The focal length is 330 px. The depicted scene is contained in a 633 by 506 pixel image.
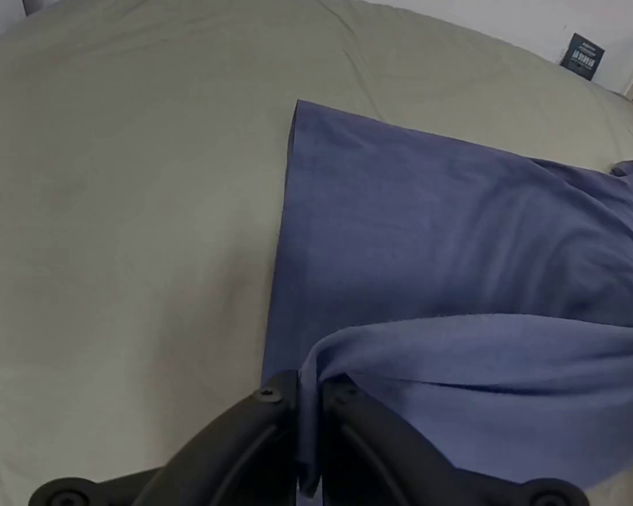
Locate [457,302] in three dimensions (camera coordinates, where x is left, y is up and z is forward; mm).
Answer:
(-84, -30, 182)

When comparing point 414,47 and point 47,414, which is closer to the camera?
point 47,414

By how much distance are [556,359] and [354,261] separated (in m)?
0.143

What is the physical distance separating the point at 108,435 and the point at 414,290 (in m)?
0.206

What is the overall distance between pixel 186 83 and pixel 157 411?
1.080 feet

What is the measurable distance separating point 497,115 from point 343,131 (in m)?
0.255

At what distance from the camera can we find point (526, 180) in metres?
0.262

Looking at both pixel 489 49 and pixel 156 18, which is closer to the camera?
pixel 156 18

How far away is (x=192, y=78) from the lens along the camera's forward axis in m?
0.326

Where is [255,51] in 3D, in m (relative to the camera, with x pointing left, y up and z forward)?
(0.081, 0.272, 0.382)

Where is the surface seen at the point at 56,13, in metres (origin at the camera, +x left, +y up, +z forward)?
(0.640, 0.576, 0.482)

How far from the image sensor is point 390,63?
16.22 inches

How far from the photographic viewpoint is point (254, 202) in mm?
237

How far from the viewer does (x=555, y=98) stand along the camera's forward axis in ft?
1.595

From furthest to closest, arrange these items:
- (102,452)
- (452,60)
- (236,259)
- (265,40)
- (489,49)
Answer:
(489,49)
(452,60)
(265,40)
(236,259)
(102,452)

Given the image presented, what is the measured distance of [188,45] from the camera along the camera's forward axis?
37.7cm

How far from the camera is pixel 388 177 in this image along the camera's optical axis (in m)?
0.261

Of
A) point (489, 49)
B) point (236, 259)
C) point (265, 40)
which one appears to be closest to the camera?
point (236, 259)

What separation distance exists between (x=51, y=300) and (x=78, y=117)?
214 mm

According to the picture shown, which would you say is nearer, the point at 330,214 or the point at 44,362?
the point at 44,362

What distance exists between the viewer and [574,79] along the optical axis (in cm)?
65.5

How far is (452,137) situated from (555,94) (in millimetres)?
435

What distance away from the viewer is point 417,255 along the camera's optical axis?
22.3 cm
